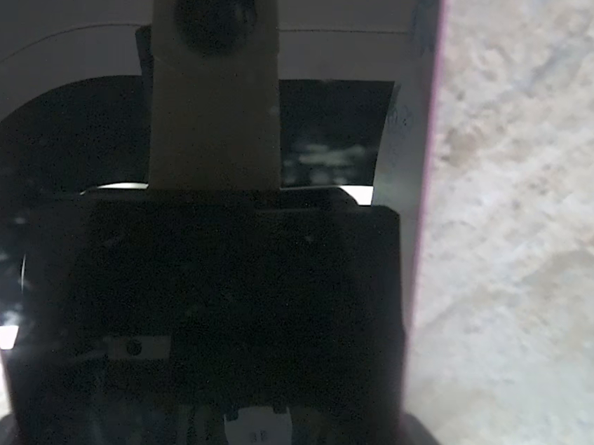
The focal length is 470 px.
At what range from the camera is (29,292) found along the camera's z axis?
78mm

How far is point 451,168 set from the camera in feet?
0.289

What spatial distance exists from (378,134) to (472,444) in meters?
0.067

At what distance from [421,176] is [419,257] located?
0.015 meters

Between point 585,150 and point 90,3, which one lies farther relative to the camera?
point 585,150

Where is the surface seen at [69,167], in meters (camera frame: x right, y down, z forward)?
(-0.038, -0.009, 0.074)

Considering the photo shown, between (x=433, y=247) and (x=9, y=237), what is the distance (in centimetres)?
7.6

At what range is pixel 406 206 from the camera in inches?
3.49

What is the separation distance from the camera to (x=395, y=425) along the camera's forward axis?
9.6cm

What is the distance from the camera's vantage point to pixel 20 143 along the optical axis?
2.81 inches

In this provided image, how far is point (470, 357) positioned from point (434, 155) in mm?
40

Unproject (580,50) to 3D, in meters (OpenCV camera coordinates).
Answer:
(0.045, -0.027, 0.085)

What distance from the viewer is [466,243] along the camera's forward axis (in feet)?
0.308

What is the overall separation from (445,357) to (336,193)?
0.134ft

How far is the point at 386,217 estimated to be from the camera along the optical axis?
0.287ft

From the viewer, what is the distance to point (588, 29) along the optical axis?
8.4 centimetres

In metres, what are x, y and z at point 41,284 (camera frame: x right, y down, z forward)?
(-0.045, 0.010, 0.078)

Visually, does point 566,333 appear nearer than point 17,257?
No

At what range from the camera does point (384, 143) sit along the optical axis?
8.3cm
